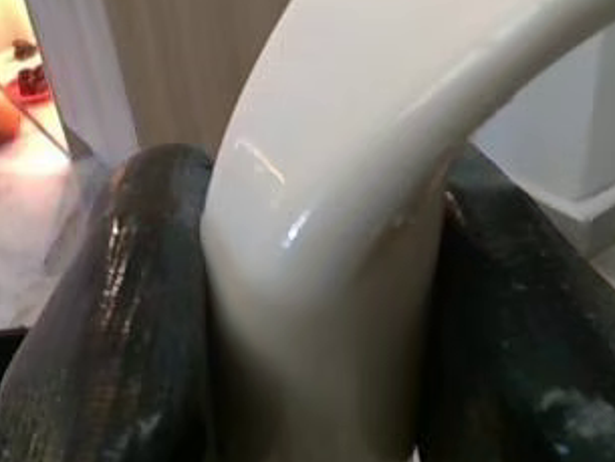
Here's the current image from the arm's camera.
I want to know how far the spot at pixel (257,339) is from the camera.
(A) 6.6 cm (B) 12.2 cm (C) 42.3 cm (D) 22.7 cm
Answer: A
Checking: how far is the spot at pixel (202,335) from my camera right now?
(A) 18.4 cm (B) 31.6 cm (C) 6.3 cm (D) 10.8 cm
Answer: C
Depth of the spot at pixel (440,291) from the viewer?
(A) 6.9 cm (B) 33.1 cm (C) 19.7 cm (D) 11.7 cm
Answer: A
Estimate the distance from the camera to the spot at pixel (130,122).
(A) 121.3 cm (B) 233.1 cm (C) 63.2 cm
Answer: A
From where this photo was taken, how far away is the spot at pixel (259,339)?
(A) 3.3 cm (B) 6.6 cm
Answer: B
